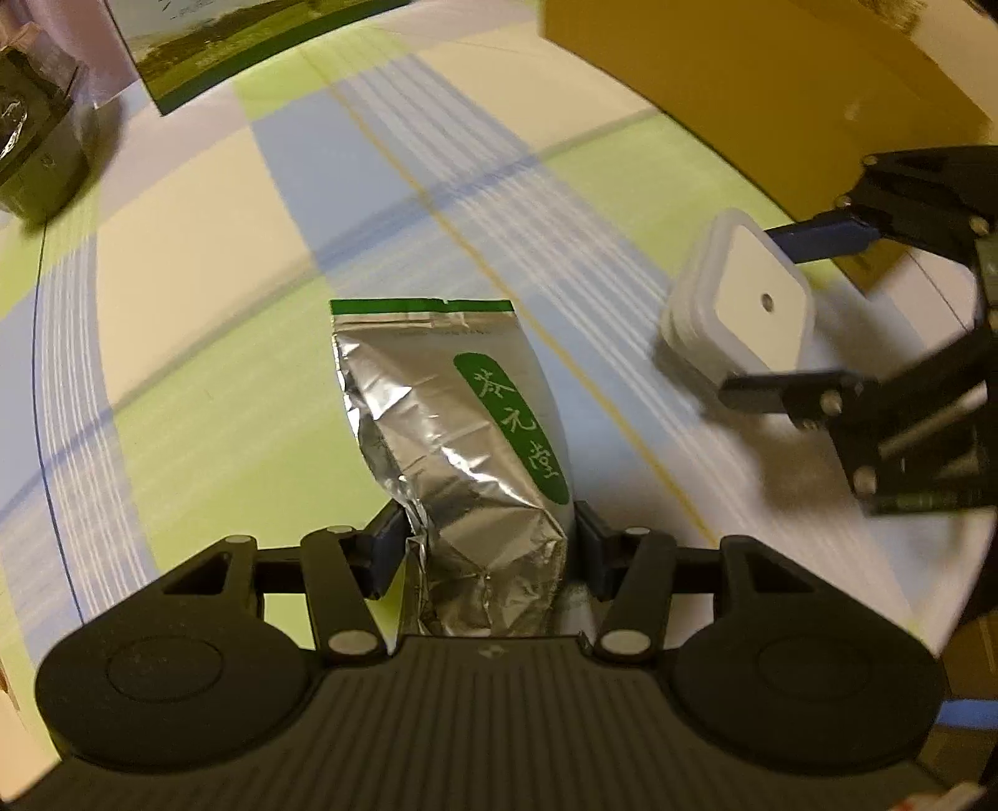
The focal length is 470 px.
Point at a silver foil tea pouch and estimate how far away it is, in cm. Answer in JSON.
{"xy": [462, 437], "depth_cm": 11.8}
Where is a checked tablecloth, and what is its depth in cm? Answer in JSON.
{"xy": [206, 262], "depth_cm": 22.4}
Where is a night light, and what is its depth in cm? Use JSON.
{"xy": [743, 306], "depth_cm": 15.5}
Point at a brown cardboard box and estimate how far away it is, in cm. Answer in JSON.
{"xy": [749, 82], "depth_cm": 19.5}
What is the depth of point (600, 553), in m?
0.11
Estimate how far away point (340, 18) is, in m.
0.32
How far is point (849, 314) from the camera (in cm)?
21.0
